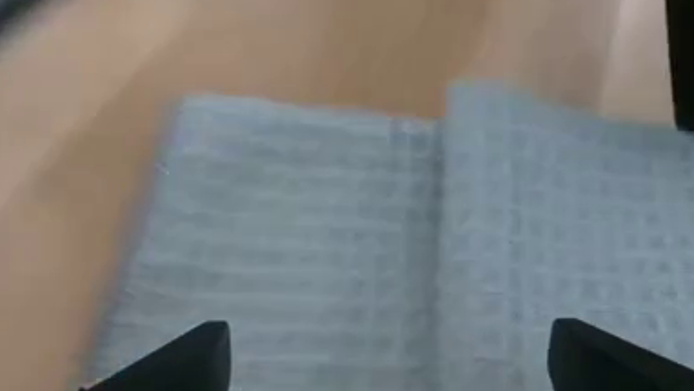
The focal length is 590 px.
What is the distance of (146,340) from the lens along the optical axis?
131 millimetres

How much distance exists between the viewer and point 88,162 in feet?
0.53

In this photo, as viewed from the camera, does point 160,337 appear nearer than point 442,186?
Yes

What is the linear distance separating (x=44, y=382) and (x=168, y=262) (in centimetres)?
3.8

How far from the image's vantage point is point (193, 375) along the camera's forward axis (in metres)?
0.08

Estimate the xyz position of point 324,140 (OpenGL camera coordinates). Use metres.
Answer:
(-0.007, 0.016, -0.174)

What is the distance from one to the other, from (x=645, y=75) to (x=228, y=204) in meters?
0.16

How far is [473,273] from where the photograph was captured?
14.4 centimetres

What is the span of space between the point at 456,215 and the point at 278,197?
4.8 centimetres

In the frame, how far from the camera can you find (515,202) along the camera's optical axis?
0.16 m

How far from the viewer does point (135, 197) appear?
157 millimetres

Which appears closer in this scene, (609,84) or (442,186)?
(442,186)

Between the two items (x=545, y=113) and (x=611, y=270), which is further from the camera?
(x=545, y=113)

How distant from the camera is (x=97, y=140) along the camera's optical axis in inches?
6.61

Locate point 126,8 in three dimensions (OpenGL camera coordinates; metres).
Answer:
(-0.077, 0.065, -0.209)

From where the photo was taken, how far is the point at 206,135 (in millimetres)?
171

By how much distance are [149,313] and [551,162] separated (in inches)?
4.57

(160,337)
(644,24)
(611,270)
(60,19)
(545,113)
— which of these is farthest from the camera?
(644,24)

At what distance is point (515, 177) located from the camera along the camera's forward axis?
16.4 cm

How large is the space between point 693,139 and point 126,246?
168mm

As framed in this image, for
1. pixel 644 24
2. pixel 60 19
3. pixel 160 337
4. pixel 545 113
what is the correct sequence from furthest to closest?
pixel 644 24
pixel 60 19
pixel 545 113
pixel 160 337

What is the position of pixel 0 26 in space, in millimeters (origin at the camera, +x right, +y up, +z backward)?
(-115, 56, -196)

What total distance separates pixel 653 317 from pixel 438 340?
0.06 metres
